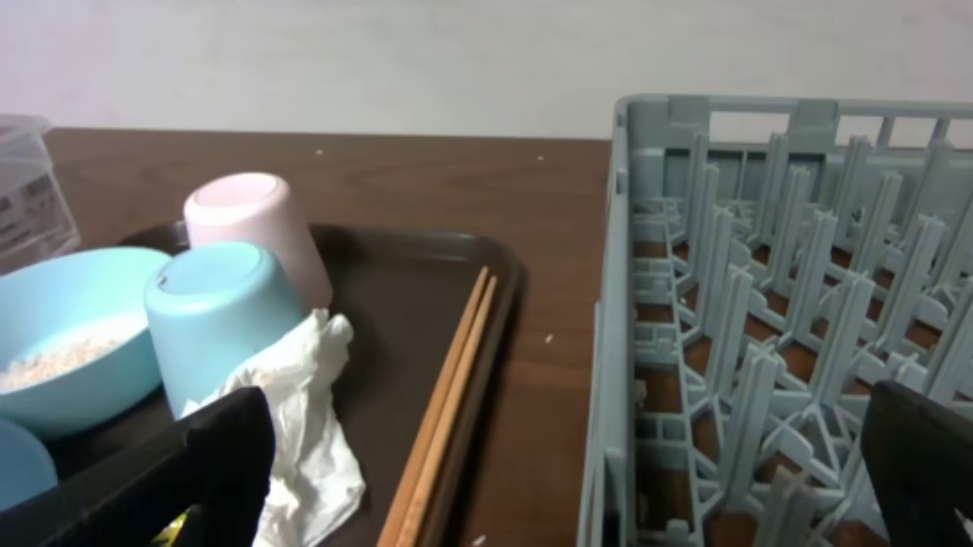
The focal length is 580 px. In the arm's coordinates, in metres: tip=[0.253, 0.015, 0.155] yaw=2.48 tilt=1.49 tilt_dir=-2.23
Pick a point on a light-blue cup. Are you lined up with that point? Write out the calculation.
Light-blue cup: pixel (221, 298)
Spot straight below the gripper: below the image
Offset right in the image: about -0.151 m
Offset up in the image: about 0.134 m
Image right, in the arm's axes = (cos(yaw), sin(yaw)) = (cos(2.48), sin(2.48)) = (-0.789, 0.614)
Image up, in the arm's axes = (-sin(yaw), cos(yaw)) = (-0.614, -0.789)
Move = offset right * image right + offset up * image up = -0.151 * (-0.789, 0.614) + 0.134 * (-0.614, -0.789) = (0.037, -0.198) m
Goal = tip + move = (0.253, 0.015) + (0.037, -0.198) = (0.290, -0.183) m
Distance to move = sqrt(0.037^2 + (-0.198)^2) = 0.201 m
Lined up (within 0.02 m)? 0.201 >= 0.02, so no
